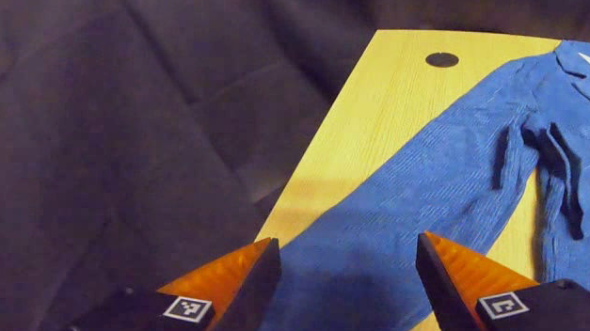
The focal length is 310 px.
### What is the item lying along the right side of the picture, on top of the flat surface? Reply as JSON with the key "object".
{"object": "a piece of clothing with long sleeves"}

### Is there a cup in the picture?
No, there isn't.

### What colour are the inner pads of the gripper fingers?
The inner pads of the gripper fingers are orange.

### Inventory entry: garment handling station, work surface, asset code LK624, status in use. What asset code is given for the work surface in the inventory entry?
The asset code given for the work surface is LK624.

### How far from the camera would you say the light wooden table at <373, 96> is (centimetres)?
35.2 cm

